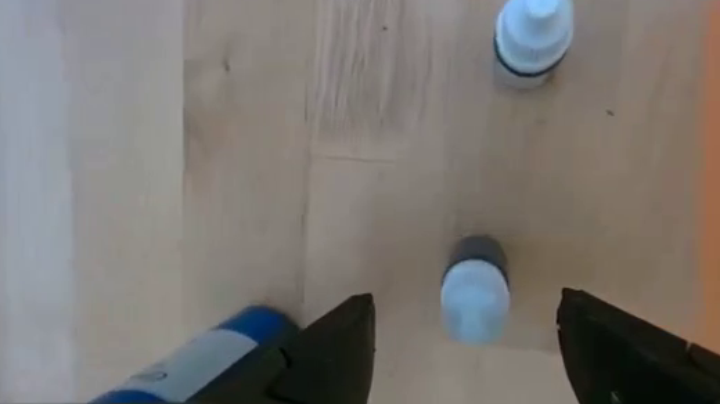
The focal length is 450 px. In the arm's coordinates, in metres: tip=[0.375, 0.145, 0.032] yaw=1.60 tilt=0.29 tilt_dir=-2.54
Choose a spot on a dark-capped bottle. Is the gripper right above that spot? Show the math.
Dark-capped bottle: pixel (475, 289)
Going straight down, the gripper lands at: (463, 302)
Offset right in the image ≈ 0.003 m
Offset up in the image ≈ 0.004 m
Image right, in the arm's axes = (cos(yaw), sin(yaw)) = (cos(1.60), sin(1.60)) = (-0.029, 1.000)
Image up, in the arm's axes = (-sin(yaw), cos(yaw)) = (-1.000, -0.029)
Move = offset right * image right + offset up * image up = 0.003 * (-0.029, 1.000) + 0.004 * (-1.000, -0.029) = (-0.004, 0.003) m
Target = tip + move = (0.375, 0.145) + (-0.004, 0.003) = (0.371, 0.148) m
Length of the move = sqrt((-0.004)^2 + 0.003^2) = 0.005 m
Lined up (within 0.02 m)? 0.005 < 0.02, so yes
